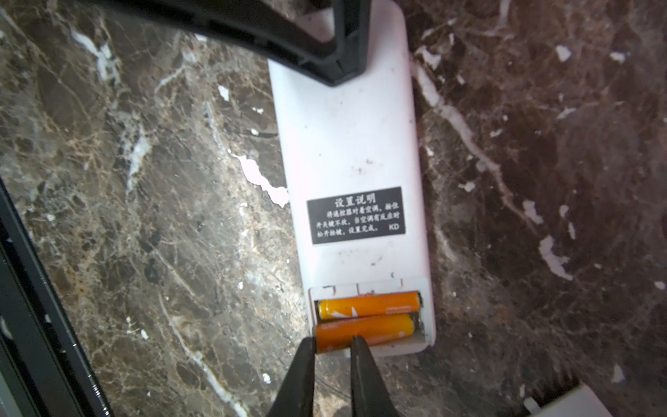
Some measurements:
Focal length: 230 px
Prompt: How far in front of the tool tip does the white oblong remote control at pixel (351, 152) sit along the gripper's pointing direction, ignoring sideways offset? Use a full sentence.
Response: The gripper's remaining advance to be level with the white oblong remote control at pixel (351, 152) is 29 mm.

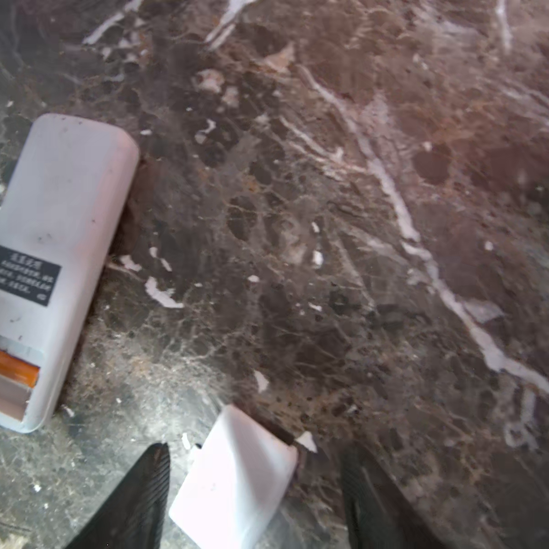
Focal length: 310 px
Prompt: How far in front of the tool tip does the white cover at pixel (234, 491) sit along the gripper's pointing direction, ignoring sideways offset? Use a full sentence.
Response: The gripper's remaining advance to be level with the white cover at pixel (234, 491) is 12 mm.

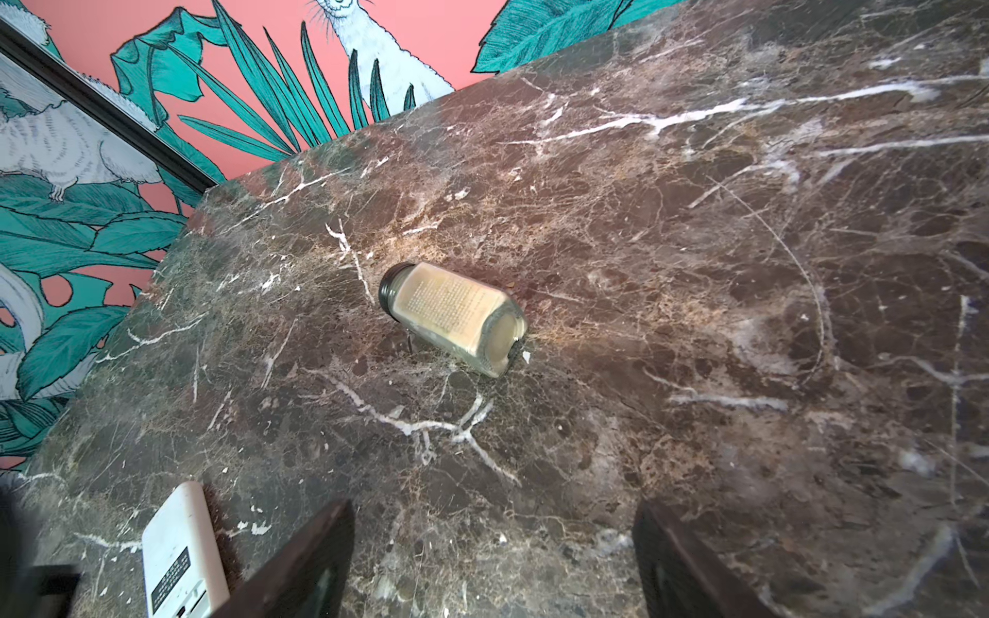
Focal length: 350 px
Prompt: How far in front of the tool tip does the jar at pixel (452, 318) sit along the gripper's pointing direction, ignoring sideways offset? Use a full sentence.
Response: The gripper's remaining advance to be level with the jar at pixel (452, 318) is 123 mm.

